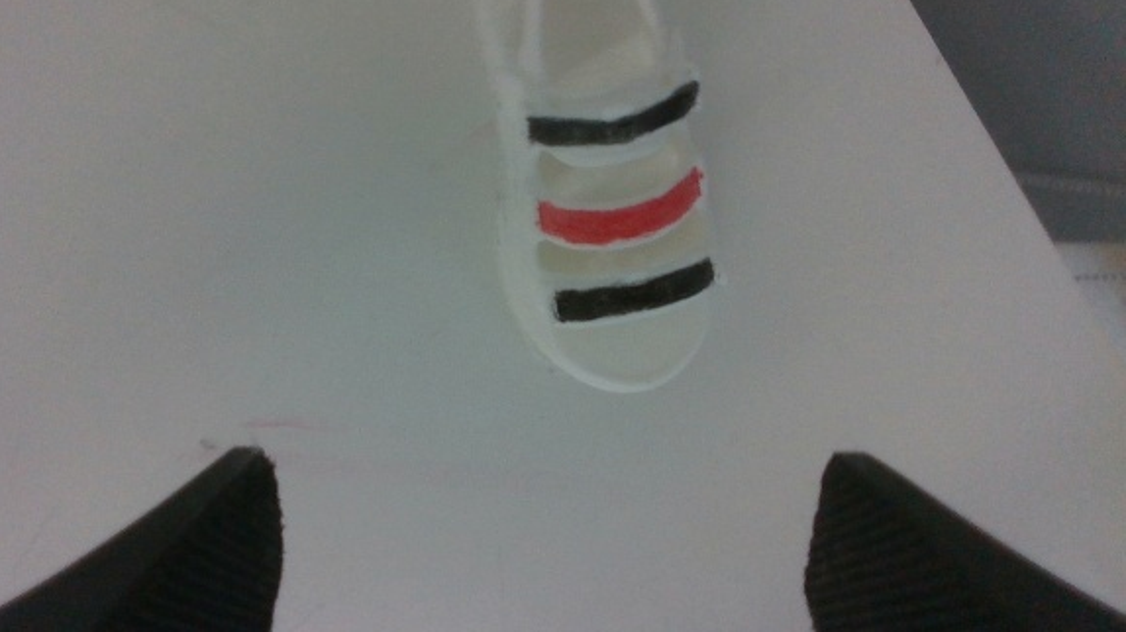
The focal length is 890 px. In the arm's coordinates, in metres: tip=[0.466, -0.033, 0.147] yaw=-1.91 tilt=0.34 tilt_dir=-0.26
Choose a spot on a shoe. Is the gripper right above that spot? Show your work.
Shoe: at (611, 220)
Where the gripper would land: (536, 383)
Offset right in the picture ~ 0.019 m
Offset up in the picture ~ 0.045 m
Picture right, in the arm's axes = (cos(yaw), sin(yaw)) = (cos(-1.91), sin(-1.91)) = (-0.333, -0.943)
Picture up, in the arm's axes = (-sin(yaw), cos(yaw)) = (0.943, -0.333)
Move = offset right * picture right + offset up * picture up = 0.019 * (-0.333, -0.943) + 0.045 * (0.943, -0.333) = (0.036, -0.033) m
New position = tip + move = (0.466, -0.033) + (0.036, -0.033) = (0.502, -0.066) m
Distance to move = sqrt(0.036**2 + (-0.033)**2) = 0.049 m
Lined up (within 0.02 m)? 0.049 >= 0.02, so no
